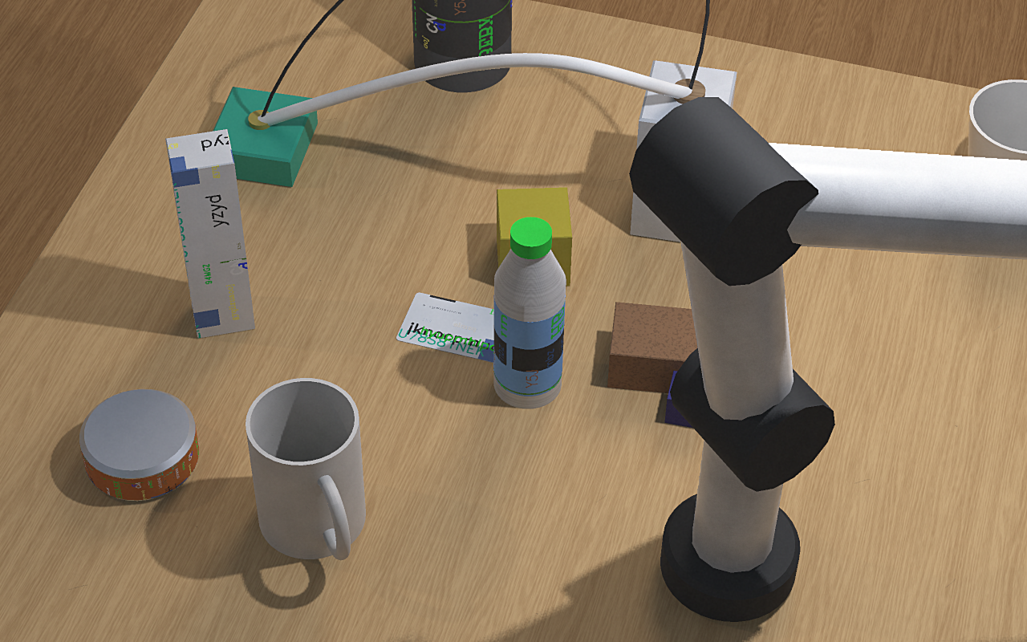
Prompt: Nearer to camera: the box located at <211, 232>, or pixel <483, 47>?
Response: The box located at <211, 232>

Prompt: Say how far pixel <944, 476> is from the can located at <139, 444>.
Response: 0.60m

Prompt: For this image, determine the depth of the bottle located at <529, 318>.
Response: 1.48m

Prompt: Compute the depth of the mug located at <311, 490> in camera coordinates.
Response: 1.40m

